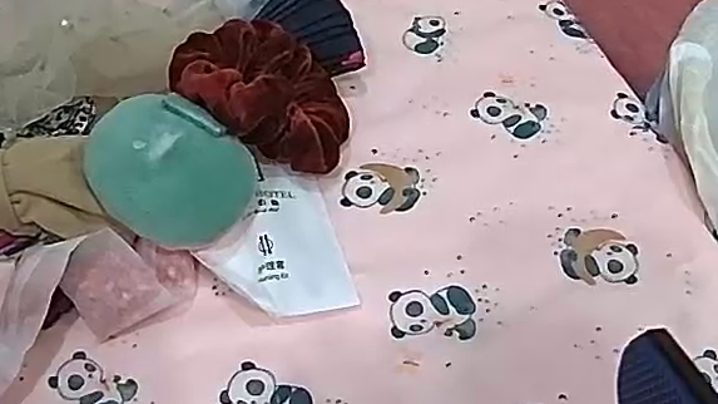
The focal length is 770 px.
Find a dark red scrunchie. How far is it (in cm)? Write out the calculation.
Position in the image: (260, 88)
Edge pixels: (196, 34), (345, 145)
Size in pixels = √((345 − 196)² + (145 − 34)²) = 186 px
True size ≈ 8.3 cm
Distance = focal length × true size / size in pixels = 770 × 8.3 / 186 = 34.4 cm
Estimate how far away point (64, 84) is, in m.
0.335
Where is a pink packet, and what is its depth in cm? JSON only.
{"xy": [129, 291], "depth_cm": 30.0}
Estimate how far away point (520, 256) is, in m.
0.313
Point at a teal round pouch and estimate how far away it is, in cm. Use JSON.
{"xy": [168, 171], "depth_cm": 30.0}
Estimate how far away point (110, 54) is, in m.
0.341
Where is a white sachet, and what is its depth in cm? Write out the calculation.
Position in the image: (283, 262)
Edge pixels: (248, 217), (356, 307)
Size in pixels = √((356 − 248)² + (307 − 217)²) = 141 px
True size ≈ 5.8 cm
Distance = focal length × true size / size in pixels = 770 × 5.8 / 141 = 31.7 cm
